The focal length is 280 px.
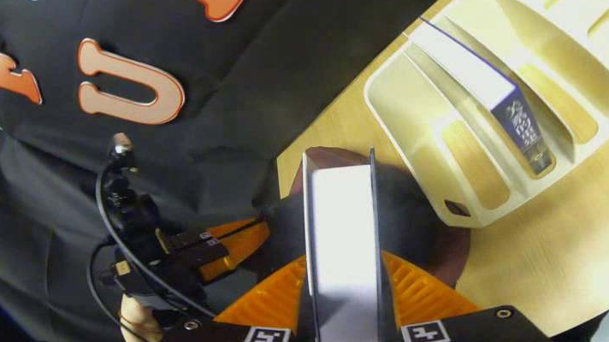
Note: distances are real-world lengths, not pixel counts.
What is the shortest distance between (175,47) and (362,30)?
404mm

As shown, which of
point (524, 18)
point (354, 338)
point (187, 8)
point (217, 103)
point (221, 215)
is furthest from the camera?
point (221, 215)

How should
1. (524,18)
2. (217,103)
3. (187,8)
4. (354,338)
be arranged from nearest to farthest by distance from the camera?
(354,338) → (524,18) → (187,8) → (217,103)

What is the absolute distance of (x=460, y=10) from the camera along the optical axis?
248 mm

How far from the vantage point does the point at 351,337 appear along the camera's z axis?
0.113m

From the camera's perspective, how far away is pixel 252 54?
0.519 meters

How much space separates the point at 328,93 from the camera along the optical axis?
69.1cm

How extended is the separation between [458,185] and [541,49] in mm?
282

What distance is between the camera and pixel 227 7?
1.296 feet

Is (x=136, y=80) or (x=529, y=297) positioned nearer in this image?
(x=529, y=297)

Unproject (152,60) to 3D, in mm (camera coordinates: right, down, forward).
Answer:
(-321, -242, 455)

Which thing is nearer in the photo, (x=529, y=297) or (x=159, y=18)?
(x=529, y=297)

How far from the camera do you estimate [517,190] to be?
312 mm

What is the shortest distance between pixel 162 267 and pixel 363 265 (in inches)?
7.59

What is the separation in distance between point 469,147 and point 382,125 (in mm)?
173

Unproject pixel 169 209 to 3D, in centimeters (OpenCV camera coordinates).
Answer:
(-44.2, 15.5, 81.4)

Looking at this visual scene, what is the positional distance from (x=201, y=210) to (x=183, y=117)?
41.1 centimetres

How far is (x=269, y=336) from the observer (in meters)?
0.075

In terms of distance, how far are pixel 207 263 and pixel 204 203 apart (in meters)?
0.650

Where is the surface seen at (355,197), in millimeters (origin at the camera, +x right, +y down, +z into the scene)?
(25, 15, 135)

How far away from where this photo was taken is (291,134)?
0.793 m

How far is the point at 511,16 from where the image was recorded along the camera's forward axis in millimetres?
232

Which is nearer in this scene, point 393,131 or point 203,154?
point 393,131
